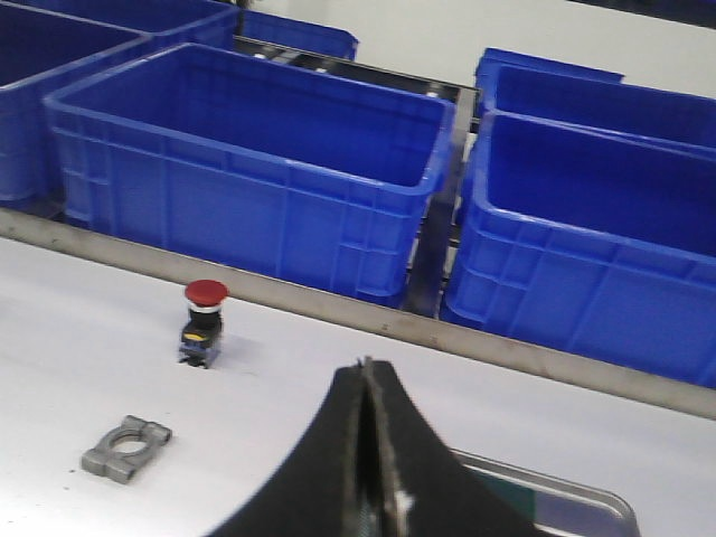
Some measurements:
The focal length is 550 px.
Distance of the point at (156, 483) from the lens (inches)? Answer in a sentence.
The point at (156, 483) sits 15.7 inches from the camera.
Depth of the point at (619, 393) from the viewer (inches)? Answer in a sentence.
Measured from the camera, the point at (619, 393) is 23.4 inches away.
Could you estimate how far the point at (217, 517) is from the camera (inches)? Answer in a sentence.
In camera coordinates, the point at (217, 517) has a depth of 15.0 inches.
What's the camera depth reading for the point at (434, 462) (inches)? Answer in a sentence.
The distance between the lens and the point at (434, 462) is 3.0 inches.
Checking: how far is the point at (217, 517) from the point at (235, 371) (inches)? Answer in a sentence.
A string stretched from the point at (217, 517) to the point at (235, 371) would measure 6.2 inches.
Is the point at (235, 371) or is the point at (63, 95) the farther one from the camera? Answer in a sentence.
As for the point at (235, 371) and the point at (63, 95), the farther away is the point at (63, 95).
